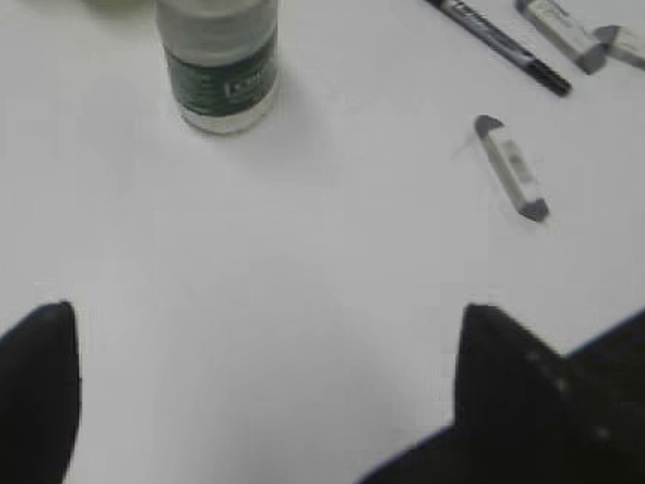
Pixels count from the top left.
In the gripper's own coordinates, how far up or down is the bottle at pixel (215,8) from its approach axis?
You'd move 2.4 centimetres up.
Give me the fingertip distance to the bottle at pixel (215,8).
It measures 22.1 centimetres.
